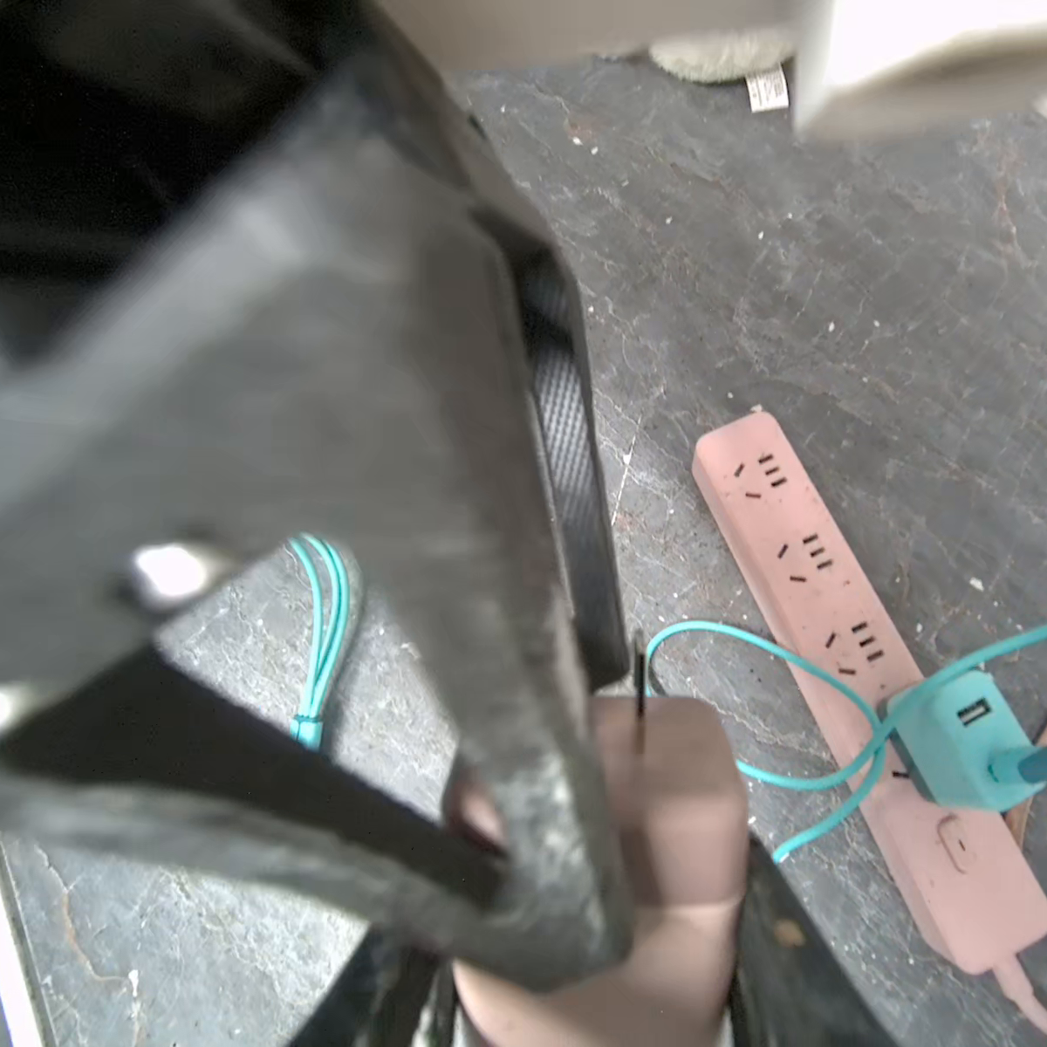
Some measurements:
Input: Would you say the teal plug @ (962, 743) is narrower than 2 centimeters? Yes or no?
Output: no
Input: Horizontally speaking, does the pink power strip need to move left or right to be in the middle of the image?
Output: left
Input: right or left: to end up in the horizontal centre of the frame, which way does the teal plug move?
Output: left
